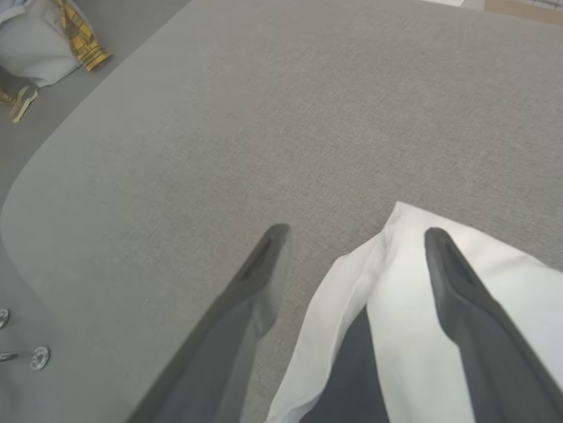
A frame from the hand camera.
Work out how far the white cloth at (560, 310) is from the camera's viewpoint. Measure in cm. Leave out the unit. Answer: 16.3
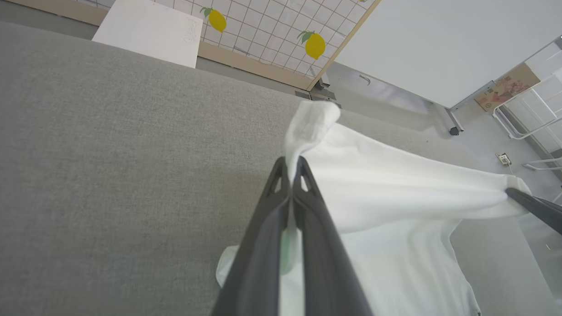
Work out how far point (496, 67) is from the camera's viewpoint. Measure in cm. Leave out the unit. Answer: 120.9
